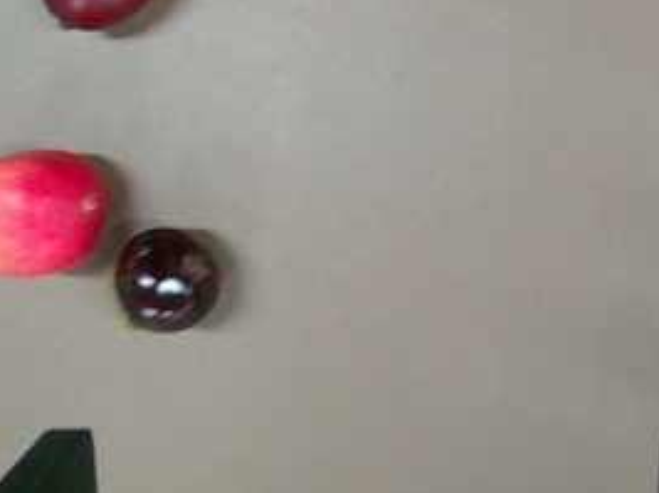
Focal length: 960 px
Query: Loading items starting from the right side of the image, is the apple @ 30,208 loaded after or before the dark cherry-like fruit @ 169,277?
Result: After
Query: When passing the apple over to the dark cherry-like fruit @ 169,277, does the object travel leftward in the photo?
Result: No
